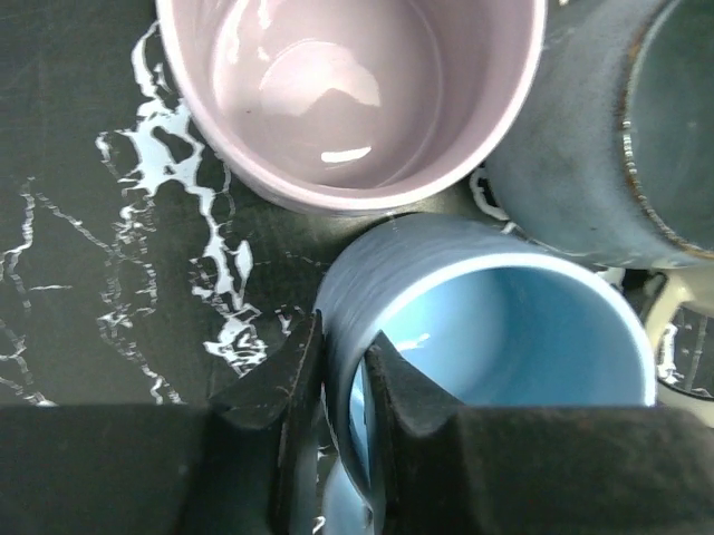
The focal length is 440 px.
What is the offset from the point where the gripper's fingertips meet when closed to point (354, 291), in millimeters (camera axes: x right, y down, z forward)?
(3, -12, -14)

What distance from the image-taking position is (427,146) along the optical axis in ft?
0.578

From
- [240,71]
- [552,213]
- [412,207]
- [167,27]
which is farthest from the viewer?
[412,207]

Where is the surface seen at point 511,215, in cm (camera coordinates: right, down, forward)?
(6.3, -2.1, 16.9)

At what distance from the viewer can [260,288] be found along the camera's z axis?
7.58 inches

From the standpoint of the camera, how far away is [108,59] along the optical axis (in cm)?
16.8

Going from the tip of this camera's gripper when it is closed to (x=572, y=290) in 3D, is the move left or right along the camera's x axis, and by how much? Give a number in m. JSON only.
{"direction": "right", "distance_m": 0.071}

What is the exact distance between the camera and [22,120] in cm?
16.8

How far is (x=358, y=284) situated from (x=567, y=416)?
0.339 feet

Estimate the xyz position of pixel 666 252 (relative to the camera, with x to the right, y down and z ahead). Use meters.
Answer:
(0.091, -0.005, 0.124)

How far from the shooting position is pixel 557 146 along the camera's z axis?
0.127m

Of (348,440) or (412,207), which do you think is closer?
(348,440)

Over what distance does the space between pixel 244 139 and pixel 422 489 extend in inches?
6.27

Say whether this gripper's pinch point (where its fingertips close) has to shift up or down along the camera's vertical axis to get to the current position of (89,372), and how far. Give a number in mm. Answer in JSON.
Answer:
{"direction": "down", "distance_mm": 26}

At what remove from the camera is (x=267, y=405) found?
0.074 metres

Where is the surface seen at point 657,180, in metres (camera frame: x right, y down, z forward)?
(0.128, -0.038, 0.179)

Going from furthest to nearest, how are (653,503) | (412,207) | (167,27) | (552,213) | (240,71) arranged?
(412,207)
(240,71)
(552,213)
(167,27)
(653,503)

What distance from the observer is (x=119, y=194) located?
0.178 meters

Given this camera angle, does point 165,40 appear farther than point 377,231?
No

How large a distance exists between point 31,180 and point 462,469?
20.2 centimetres

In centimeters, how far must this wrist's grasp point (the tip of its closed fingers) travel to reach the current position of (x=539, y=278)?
7.0

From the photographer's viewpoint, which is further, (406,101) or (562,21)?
(406,101)

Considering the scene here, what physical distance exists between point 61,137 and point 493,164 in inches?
6.64

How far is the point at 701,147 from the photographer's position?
0.166 meters

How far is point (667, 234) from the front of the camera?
0.382 feet

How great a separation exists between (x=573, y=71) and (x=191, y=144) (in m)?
0.139

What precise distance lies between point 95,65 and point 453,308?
0.173 meters
